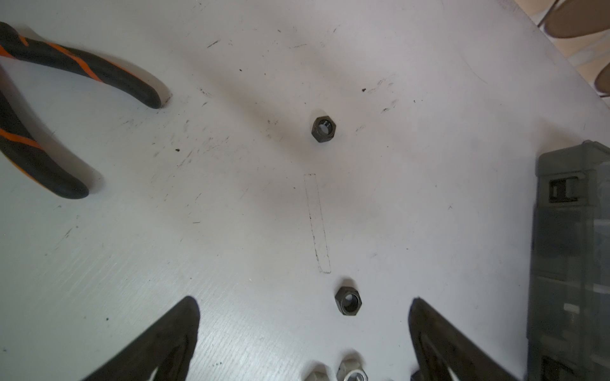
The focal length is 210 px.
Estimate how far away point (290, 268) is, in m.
0.19
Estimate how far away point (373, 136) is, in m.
0.23
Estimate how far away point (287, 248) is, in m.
0.19
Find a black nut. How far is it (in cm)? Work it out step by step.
Location: (348, 301)
Endpoints: (336, 305), (360, 296)
Apparent size = √((360 − 336)² + (305 − 296)²) = 26 px
Actual size ≈ 2.3 cm
Depth = focal length × actual size ÷ apparent size = 210 × 2.3 ÷ 26 = 18.6 cm
